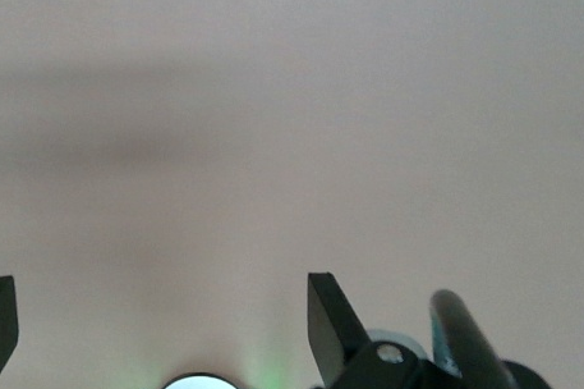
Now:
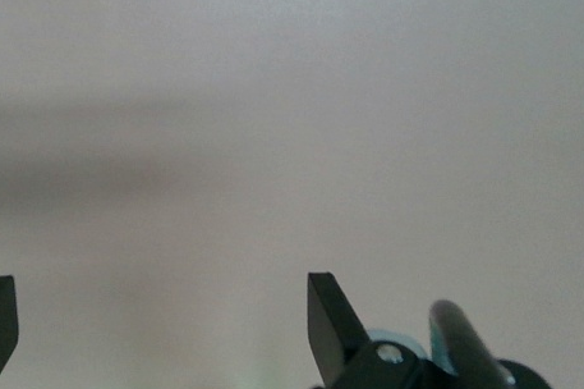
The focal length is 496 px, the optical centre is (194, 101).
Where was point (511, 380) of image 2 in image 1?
on the gripper
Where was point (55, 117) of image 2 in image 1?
[63, 76]
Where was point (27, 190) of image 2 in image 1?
[35, 150]
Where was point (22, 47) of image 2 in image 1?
[29, 4]
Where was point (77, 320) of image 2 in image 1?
[86, 281]
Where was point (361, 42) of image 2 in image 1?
[380, 1]
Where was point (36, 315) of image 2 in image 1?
[45, 275]
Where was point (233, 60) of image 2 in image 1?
[247, 19]
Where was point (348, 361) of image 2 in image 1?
on the gripper
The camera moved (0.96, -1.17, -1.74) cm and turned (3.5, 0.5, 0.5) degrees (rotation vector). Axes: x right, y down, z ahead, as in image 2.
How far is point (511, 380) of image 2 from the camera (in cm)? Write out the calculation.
In image 1: it moves with the camera, so can't triangulate
Depth by eye ≈ 9.9 cm
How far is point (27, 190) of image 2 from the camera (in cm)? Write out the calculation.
In image 1: (35, 150)
Lens distortion: small
With the camera's turn undone = (35, 150) rotated by (-3.5, -0.5, -0.5) degrees = (29, 182)
Disparity in y = 182 - 190 = -8 px, too small to triangulate
Depth by eye ≈ 67.2 cm
